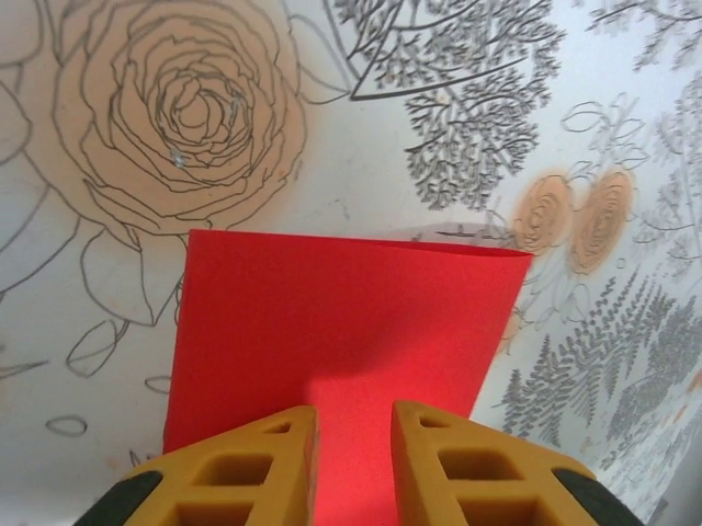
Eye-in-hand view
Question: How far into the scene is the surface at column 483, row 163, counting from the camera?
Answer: Approximately 10.6 centimeters.

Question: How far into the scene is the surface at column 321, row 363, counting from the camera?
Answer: Approximately 9.6 centimeters.

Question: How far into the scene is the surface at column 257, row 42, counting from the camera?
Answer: Approximately 6.6 centimeters.

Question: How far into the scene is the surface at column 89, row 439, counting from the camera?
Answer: Approximately 7.4 centimeters.

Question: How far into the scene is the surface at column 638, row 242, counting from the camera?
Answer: Approximately 18.3 centimeters.

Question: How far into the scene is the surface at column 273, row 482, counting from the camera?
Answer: Approximately 6.1 centimeters.

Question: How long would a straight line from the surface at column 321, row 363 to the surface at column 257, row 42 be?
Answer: Approximately 6.4 centimeters.

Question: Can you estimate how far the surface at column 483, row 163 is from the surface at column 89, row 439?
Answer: Approximately 10.1 centimeters.

